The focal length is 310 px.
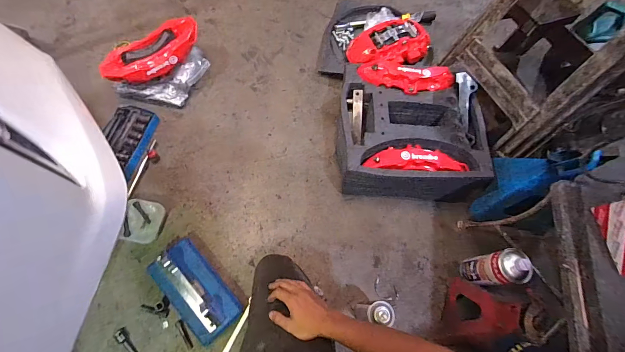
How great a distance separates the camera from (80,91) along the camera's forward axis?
1.064 meters

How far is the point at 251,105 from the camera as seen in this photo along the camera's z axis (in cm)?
109.7

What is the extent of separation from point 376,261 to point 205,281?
1.609 ft

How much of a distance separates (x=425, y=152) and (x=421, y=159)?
2.06 inches

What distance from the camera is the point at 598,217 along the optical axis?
0.581 metres

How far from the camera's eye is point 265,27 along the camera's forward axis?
1228mm

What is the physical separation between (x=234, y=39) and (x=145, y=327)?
0.999 m

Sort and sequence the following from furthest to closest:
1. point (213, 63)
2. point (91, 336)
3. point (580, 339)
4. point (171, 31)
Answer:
point (213, 63)
point (171, 31)
point (91, 336)
point (580, 339)

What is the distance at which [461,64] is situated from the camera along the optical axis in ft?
3.393

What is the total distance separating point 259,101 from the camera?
1.104m

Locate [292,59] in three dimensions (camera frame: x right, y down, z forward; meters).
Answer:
(-0.076, -0.438, 1.180)

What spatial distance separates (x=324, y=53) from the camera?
1.189 metres

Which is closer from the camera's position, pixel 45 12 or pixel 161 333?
pixel 161 333

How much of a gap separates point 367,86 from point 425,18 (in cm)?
48.3

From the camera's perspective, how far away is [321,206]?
980 millimetres

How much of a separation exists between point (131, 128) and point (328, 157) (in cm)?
63.4

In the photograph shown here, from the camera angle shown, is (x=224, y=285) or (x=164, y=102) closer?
(x=224, y=285)

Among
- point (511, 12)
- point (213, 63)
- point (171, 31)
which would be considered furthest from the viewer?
point (213, 63)

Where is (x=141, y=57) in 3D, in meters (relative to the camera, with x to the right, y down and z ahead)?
(-0.548, -0.379, 1.007)

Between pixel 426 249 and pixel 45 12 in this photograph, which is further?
pixel 45 12

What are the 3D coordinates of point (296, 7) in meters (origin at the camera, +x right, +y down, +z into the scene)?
(-0.065, -0.685, 1.279)

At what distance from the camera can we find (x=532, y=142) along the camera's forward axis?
94.4cm

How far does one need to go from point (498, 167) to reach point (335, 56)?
2.217 feet
